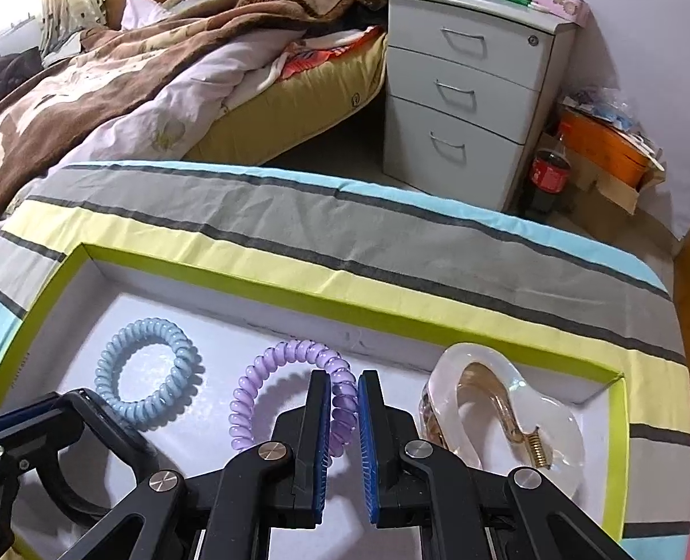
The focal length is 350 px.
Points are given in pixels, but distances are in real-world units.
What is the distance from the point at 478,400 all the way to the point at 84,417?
16.4cm

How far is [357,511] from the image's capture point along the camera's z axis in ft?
0.363

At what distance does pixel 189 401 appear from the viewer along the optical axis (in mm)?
135

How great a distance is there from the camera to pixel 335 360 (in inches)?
5.11

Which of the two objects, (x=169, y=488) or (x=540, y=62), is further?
(x=540, y=62)

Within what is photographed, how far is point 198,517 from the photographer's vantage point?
59mm

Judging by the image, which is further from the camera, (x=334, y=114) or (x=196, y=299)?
(x=334, y=114)

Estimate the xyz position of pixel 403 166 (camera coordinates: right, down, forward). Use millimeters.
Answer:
(168, -328, 968)

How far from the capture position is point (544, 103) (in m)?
0.665

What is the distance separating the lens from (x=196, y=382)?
0.141m

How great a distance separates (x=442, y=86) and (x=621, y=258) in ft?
2.253

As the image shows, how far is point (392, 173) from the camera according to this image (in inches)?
39.96

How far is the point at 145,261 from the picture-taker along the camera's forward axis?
0.491ft

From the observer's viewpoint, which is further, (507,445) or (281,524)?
(507,445)

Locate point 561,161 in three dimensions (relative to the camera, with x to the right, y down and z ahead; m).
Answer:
(0.553, -0.310, 0.743)

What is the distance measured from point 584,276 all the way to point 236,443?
204 millimetres

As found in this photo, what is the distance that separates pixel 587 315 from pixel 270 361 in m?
0.166
